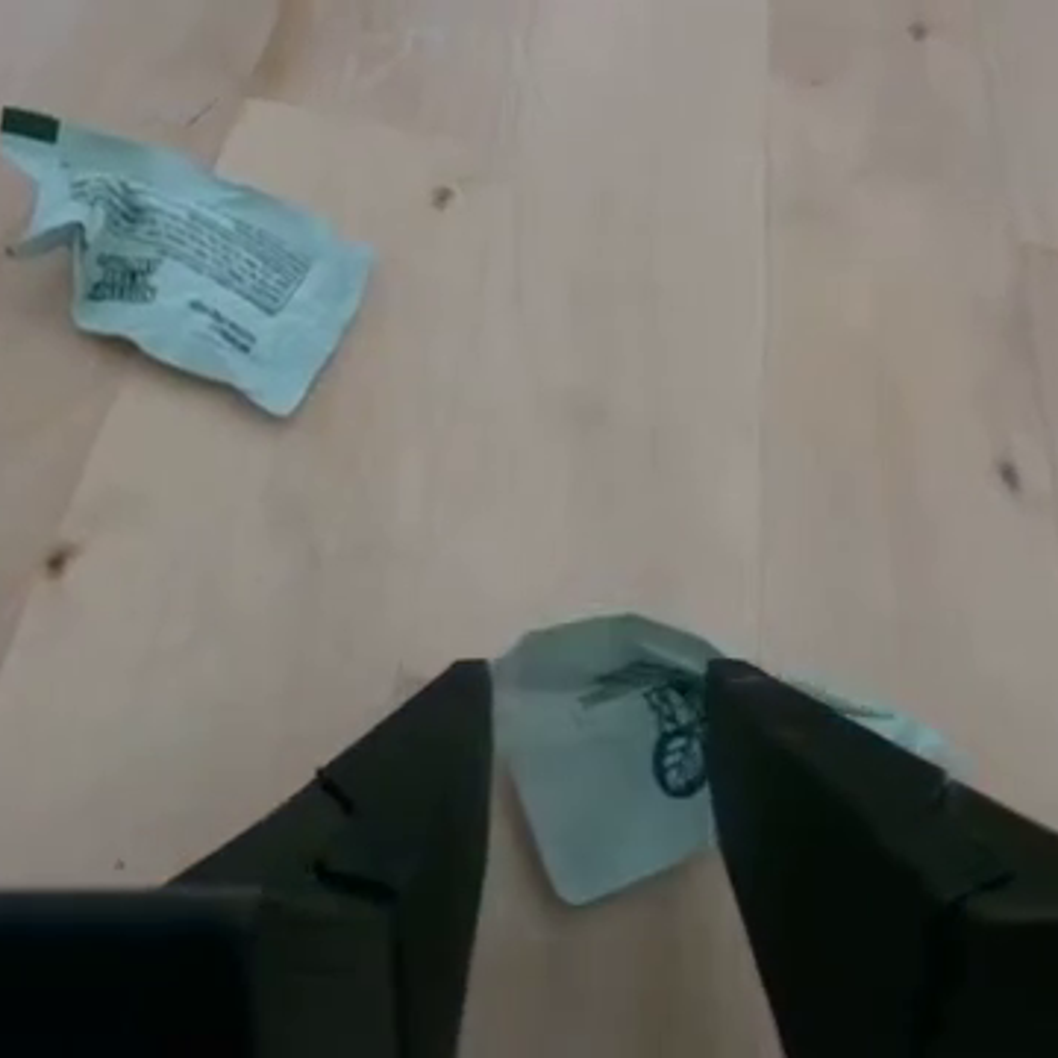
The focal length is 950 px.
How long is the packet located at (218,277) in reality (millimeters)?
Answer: 46
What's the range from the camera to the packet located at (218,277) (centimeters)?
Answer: 13.8
